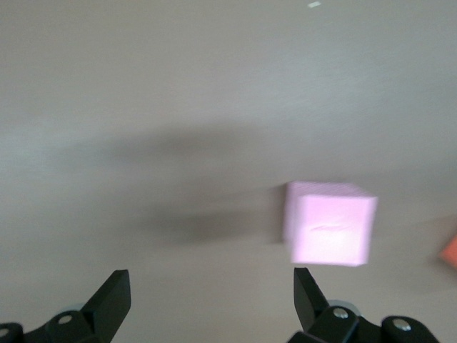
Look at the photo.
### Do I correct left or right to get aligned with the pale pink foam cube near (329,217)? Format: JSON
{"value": "right"}

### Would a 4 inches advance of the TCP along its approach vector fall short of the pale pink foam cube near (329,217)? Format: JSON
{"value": false}

